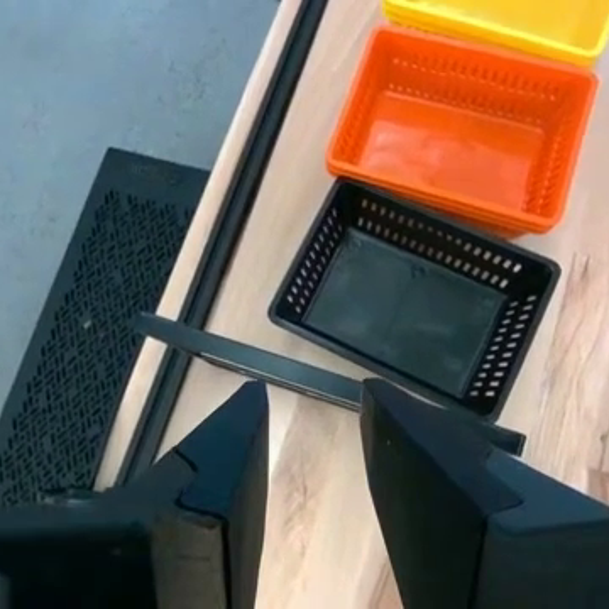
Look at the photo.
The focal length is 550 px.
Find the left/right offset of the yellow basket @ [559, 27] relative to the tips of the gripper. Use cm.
right by 20.1
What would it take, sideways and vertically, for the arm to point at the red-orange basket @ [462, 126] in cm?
right by 14.5; up by 4.5
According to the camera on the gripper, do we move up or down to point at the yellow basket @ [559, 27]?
up
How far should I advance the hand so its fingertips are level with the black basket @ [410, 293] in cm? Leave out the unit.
29.4
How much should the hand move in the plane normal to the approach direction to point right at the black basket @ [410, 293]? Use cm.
right by 9.9; down by 7.3
